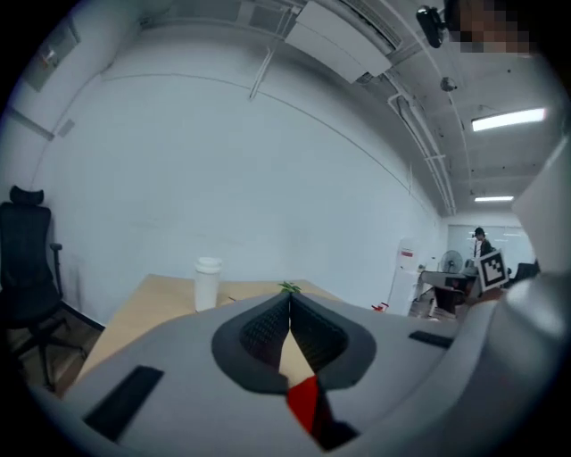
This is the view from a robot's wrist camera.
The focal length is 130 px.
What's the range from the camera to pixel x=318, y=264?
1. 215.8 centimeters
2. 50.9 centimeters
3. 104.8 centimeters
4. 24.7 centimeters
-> 3
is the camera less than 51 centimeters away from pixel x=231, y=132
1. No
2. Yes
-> 1
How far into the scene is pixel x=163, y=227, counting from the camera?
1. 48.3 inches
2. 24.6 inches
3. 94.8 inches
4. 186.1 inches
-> 2
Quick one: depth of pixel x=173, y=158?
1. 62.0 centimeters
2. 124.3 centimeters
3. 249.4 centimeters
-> 1
